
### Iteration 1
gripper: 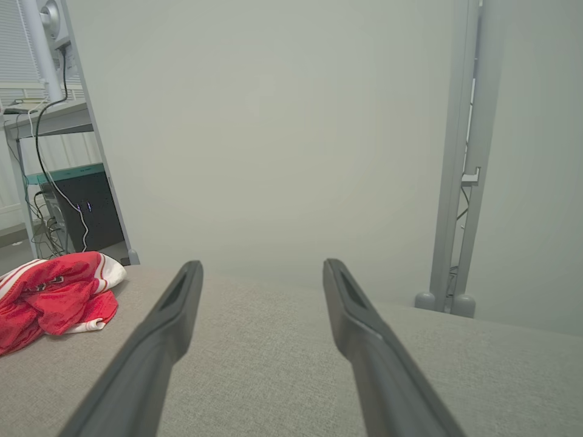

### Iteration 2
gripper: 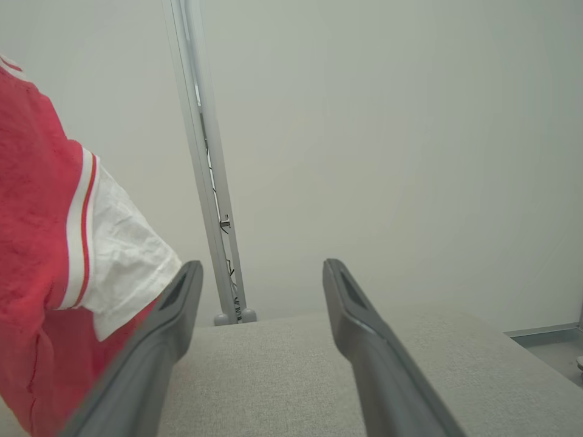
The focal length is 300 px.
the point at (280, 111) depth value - 671 mm
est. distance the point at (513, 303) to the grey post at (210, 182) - 841 mm
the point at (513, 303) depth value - 831 mm
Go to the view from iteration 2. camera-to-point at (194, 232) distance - 711 mm
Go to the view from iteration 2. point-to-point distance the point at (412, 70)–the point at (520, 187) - 383 mm
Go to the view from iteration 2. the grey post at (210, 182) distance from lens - 692 mm
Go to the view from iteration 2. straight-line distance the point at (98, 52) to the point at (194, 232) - 452 mm
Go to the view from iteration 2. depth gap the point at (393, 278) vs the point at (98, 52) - 194 mm
